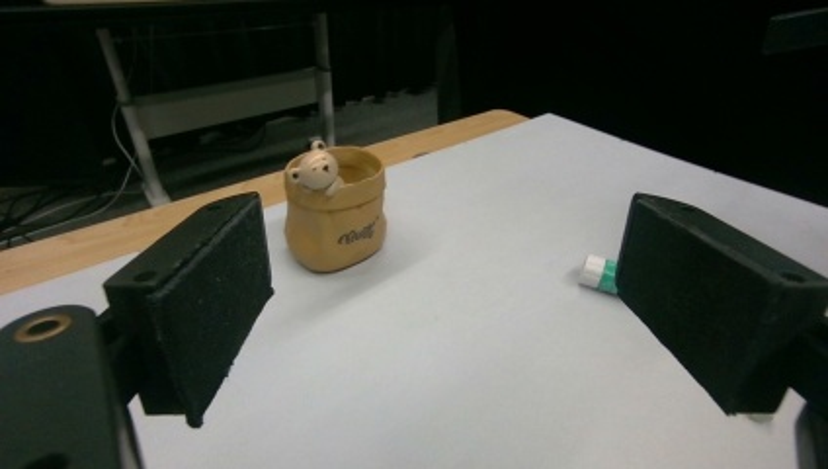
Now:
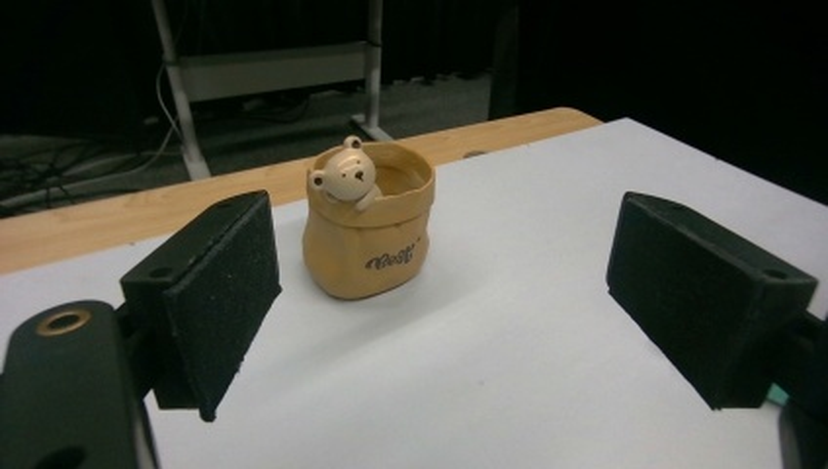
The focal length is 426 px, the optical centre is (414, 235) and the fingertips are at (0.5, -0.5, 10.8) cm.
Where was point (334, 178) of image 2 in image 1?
[307, 173]
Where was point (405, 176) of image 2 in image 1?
[361, 171]
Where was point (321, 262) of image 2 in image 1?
[301, 244]
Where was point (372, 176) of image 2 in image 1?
[335, 170]
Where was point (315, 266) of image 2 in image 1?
[296, 248]
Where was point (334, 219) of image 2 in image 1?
[309, 206]
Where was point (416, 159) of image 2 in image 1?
[369, 156]
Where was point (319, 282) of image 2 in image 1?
[300, 260]
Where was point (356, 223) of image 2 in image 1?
[327, 207]
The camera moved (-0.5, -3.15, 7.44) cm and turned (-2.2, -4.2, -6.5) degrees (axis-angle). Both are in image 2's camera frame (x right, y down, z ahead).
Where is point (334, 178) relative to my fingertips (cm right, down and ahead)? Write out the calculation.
In image 1: (307, 173)
Lens distortion: small
With the camera's turn undone = (307, 173) rotated by (2.2, 4.2, 6.5) degrees = (347, 147)
Disparity in y = 147 - 178 = -31 px
Pixels from centre = 147 - 235 = -88 px
Depth = (focal length * move down - pixels from centre * move ahead) / disparity = (426 * (-3.15) - (-88) * 7.44) / (-31) = (-1341.9 - (-654.72)) / (-31) = -687.18 / (-31) = 22.2 cm
Right of the camera = (x - centre x) * depth / focal length = (334 - 414) * 22.2 / 426 = -4.2 cm
Down from the camera = (y - centre y) * depth / focal length = (178 - 235) * 22.2 / 426 = -3.0 cm
Offset = (right, down, depth) - fingertips = (-4.2, -3.0, 22.2) - (0.5, -0.5, 10.8) = (-4.7, -2.5, 11.4) cm
Is that point where the fingertips would close? no
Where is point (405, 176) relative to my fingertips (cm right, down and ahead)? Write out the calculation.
In image 1: (361, 171)
Lens distortion: small
With the camera's turn undone = (361, 171) rotated by (2.2, 4.2, 6.5) degrees = (401, 151)
Disparity in y = 151 - 176 = -25 px
Pixels from centre = 151 - 235 = -84 px
Depth = (focal length * move down - pixels from centre * move ahead) / disparity = (426 * (-3.15) - (-84) * 7.44) / (-25) = (-1341.9 - (-624.96)) / (-25) = -716.94 / (-25) = 28.7 cm
Right of the camera = (x - centre x) * depth / focal length = (405 - 414) * 28.7 / 426 = -0.6 cm
Down from the camera = (y - centre y) * depth / focal length = (176 - 235) * 28.7 / 426 = -4.0 cm
Offset = (right, down, depth) - fingertips = (-0.6, -4.0, 28.7) - (0.5, -0.5, 10.8) = (-1.1, -3.5, 17.9) cm
Is that point where the fingertips would close? no
